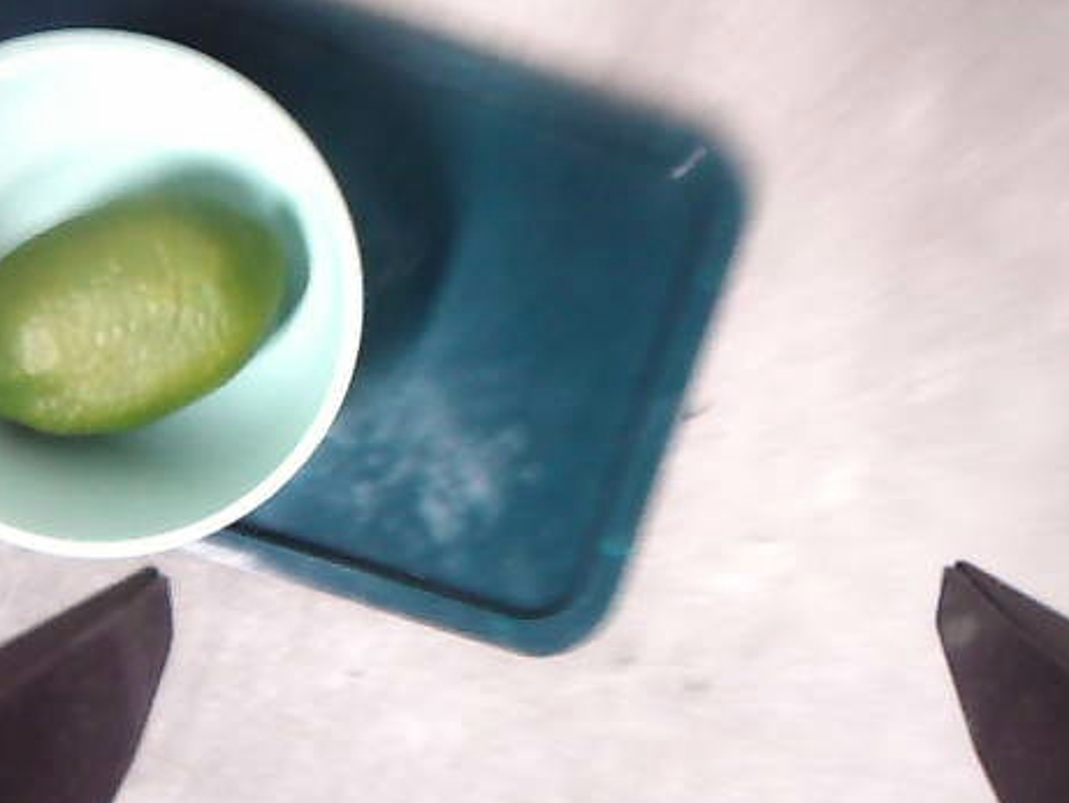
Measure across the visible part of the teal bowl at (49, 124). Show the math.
Real size ≈ 12.2 cm
Opposite edges: (93, 31), (93, 555)
Size in pixels = 555 - 31 = 524 px
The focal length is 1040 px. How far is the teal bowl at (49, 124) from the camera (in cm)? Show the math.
Depth = focal length · real size / size in pixels = 1040 · 12.2 / 524 = 24.2 cm
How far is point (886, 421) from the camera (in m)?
0.318
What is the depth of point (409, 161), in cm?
30.1
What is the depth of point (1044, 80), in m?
0.313
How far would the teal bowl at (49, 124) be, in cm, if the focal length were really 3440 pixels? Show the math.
Depth = focal length · real size / size in pixels = 3440 · 12.2 / 524 = 80.1 cm
